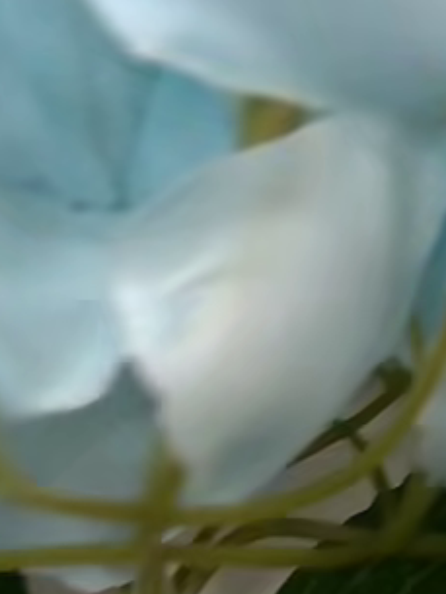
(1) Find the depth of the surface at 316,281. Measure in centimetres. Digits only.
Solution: 5.0
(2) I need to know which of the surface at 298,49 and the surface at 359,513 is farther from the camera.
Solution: surface at 359,513
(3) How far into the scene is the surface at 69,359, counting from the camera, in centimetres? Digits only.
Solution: 4.8
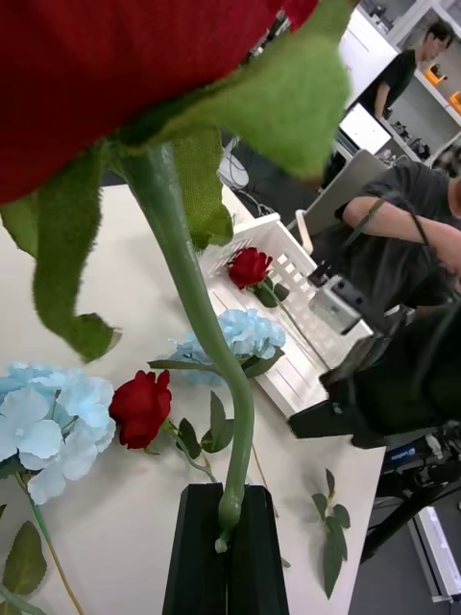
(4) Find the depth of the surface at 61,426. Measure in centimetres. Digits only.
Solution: 30.1
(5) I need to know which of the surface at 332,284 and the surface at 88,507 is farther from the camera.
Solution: surface at 88,507
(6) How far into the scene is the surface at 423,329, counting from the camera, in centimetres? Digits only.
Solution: 27.1
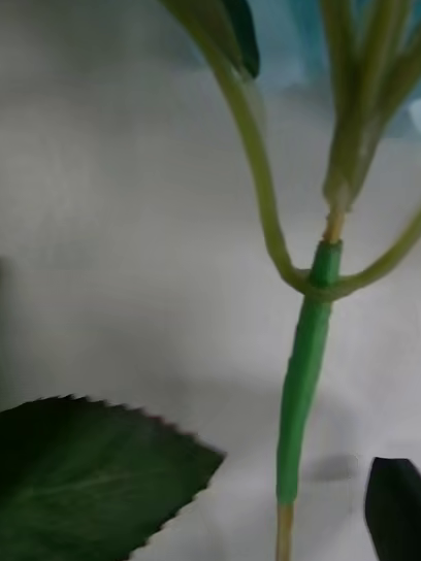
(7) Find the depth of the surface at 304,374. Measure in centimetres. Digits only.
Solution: 10.3
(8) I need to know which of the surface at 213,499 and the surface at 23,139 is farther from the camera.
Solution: surface at 213,499
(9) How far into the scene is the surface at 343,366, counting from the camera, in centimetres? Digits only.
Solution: 10.4
